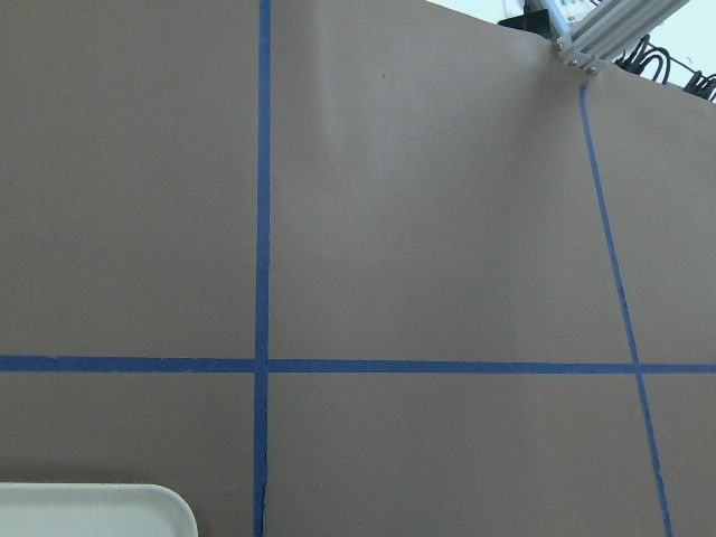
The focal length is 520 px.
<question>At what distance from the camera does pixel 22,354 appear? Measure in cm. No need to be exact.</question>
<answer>32 cm</answer>
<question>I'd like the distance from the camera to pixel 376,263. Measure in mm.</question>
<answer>445 mm</answer>
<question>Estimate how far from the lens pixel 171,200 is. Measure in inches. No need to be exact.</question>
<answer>15 in</answer>
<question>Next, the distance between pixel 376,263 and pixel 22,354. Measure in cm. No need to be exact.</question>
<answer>26 cm</answer>
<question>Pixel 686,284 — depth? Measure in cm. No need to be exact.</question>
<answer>62 cm</answer>
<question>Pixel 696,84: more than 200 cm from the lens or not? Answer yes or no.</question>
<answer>no</answer>
